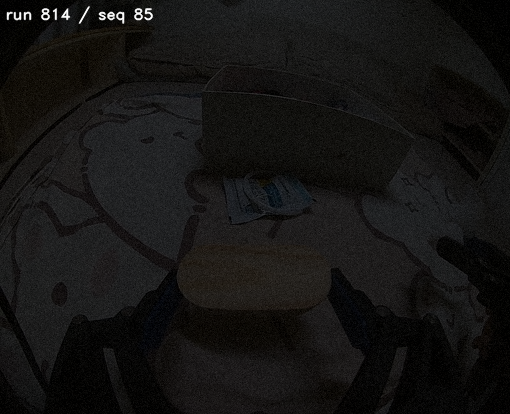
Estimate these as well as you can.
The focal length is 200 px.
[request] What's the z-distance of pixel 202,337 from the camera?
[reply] Approximately 12.0 centimetres
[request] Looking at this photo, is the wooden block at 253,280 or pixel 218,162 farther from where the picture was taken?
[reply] Pixel 218,162
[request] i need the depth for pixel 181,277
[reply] Approximately 10.0 centimetres
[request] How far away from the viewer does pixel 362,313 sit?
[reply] Approximately 6.9 centimetres
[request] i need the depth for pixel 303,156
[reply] Approximately 23.9 centimetres
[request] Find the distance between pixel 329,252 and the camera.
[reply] Approximately 18.8 centimetres
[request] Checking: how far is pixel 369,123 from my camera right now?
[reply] Approximately 19.2 centimetres
